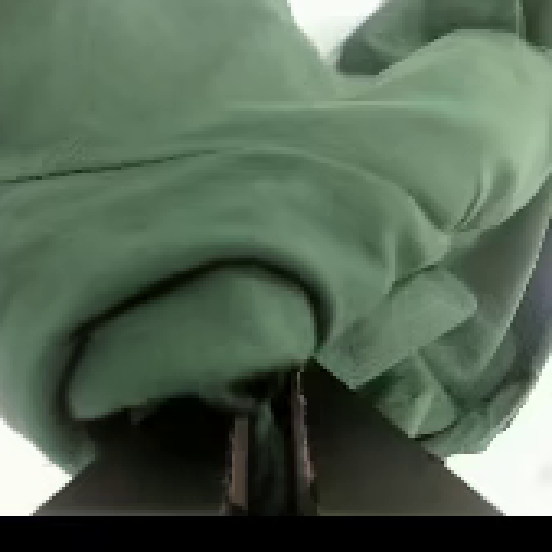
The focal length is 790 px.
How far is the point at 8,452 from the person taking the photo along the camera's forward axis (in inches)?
9.73

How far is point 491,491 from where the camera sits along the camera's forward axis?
42.1 centimetres

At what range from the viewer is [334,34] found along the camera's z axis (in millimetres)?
318

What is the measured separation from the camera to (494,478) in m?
0.422

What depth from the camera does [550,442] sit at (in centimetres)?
45.6
